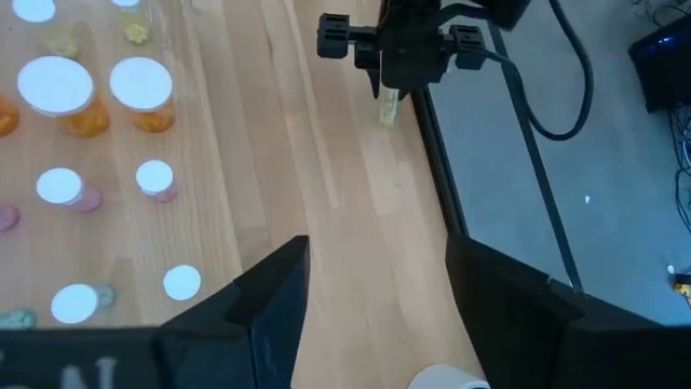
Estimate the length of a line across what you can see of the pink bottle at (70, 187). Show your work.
Actual size ≈ 2.6 cm
Endpoints: (64, 206), (75, 173)
Apparent size = sqrt((75 - 64)^2 + (206 - 173)^2) = 35 px
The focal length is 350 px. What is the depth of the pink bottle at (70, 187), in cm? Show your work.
Depth = focal length * actual size / apparent size = 350 * 2.6 / 35 = 26.0 cm
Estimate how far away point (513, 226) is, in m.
1.569
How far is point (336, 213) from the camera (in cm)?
43.5
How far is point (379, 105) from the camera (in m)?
0.480
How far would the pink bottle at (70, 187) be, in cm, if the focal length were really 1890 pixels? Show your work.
Depth = focal length * actual size / apparent size = 1890 * 2.6 / 35 = 140.4 cm
